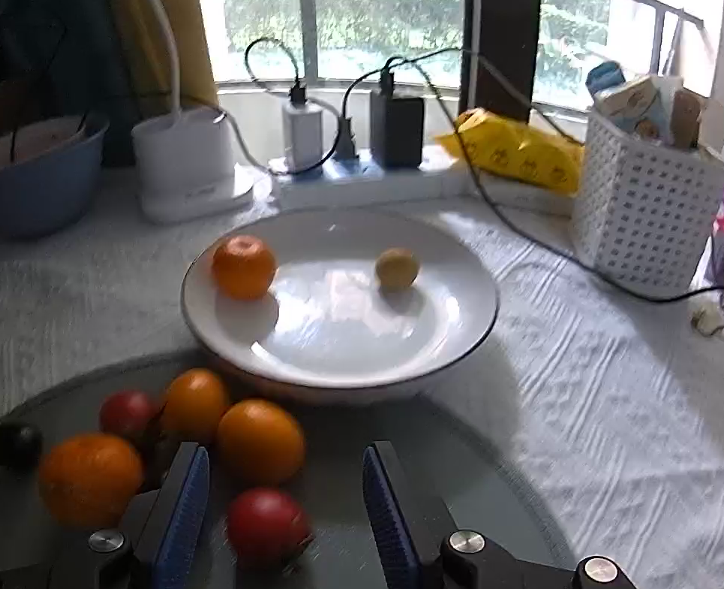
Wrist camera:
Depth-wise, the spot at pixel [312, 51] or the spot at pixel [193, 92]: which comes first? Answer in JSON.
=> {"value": "spot at pixel [193, 92]"}
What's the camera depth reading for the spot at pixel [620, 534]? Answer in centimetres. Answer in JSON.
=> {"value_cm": 16.5}
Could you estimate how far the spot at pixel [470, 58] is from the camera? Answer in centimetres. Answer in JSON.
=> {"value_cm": 46.3}
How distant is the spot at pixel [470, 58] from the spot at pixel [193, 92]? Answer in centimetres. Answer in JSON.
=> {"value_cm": 30.0}
